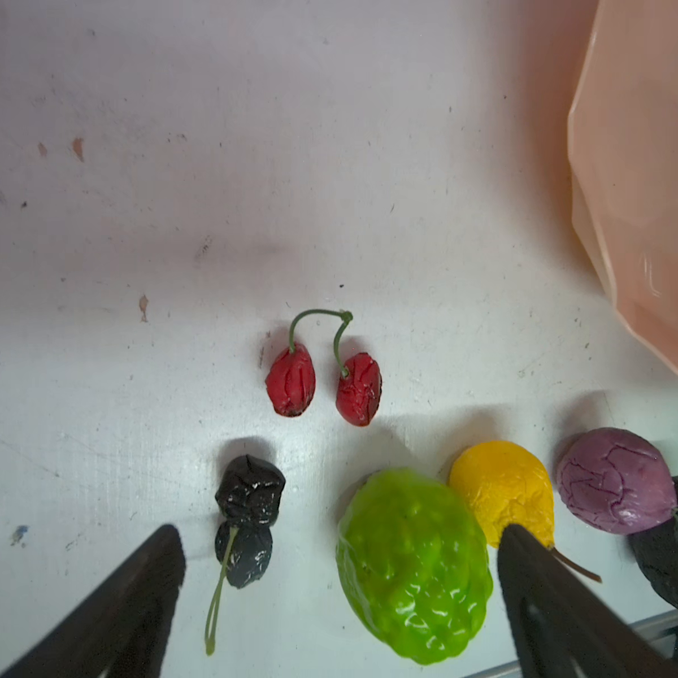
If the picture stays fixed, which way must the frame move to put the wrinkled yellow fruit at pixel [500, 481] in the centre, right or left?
right

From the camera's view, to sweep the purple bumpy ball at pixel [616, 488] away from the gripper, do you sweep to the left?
no

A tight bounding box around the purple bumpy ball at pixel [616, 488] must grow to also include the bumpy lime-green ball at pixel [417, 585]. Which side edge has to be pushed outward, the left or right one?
left

